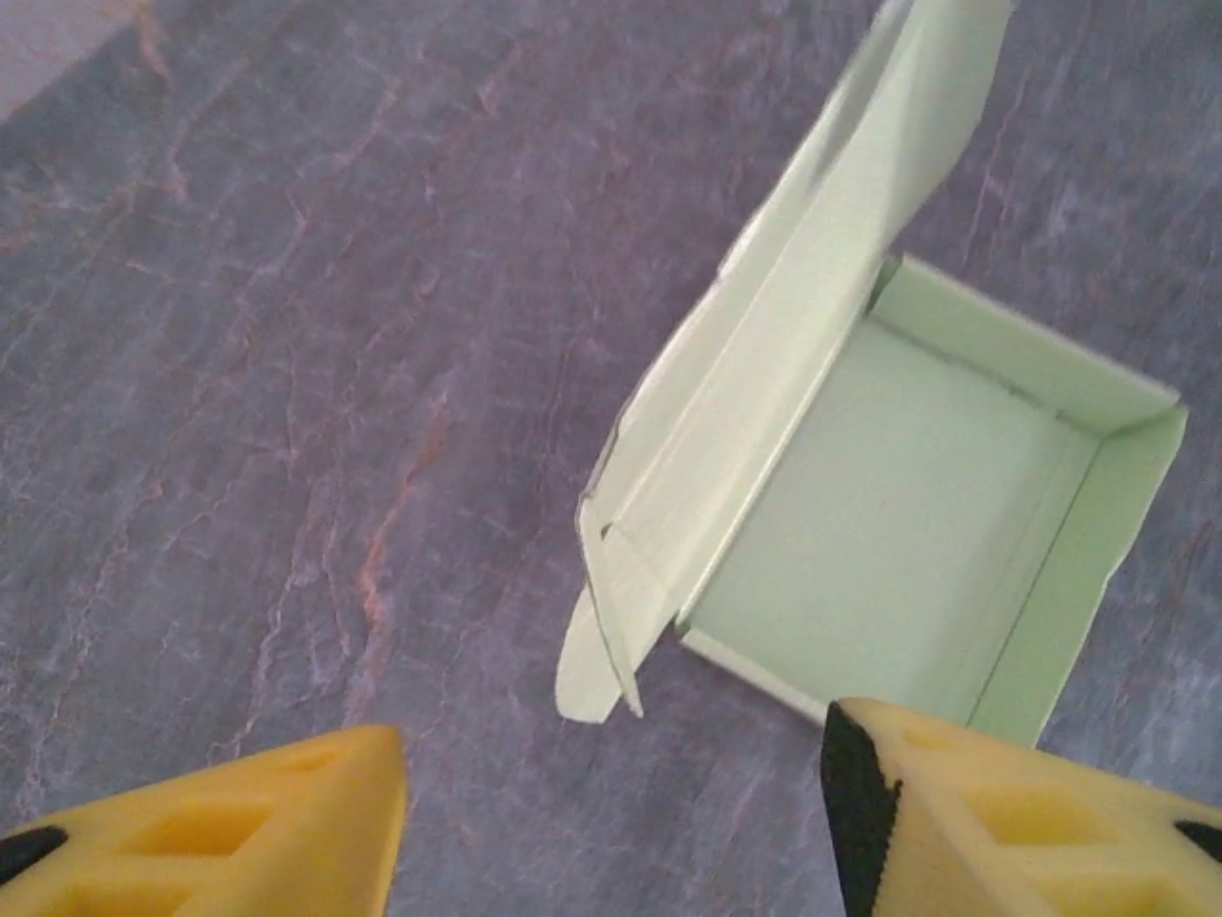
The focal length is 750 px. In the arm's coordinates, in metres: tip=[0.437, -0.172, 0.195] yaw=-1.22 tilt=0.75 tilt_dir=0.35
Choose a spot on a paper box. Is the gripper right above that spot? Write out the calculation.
Paper box: pixel (875, 488)
Spot straight below the gripper: (615, 707)
Gap right in the picture ≈ 0.096 m
Gap up in the picture ≈ 0.077 m
Picture right, in the arm's axes = (cos(yaw), sin(yaw)) = (cos(-1.22), sin(-1.22)) = (0.344, -0.939)
Picture up, in the arm's axes = (-sin(yaw), cos(yaw)) = (0.939, 0.344)
Move = gap right × picture right + gap up × picture up = 0.096 × (0.344, -0.939) + 0.077 × (0.939, 0.344) = (0.105, -0.064) m
Target = tip + move = (0.437, -0.172) + (0.105, -0.064) = (0.542, -0.236) m
Distance to move = √(0.105² + (-0.064)²) = 0.123 m
Lined up (within 0.02 m)? 0.123 ≥ 0.02, so no
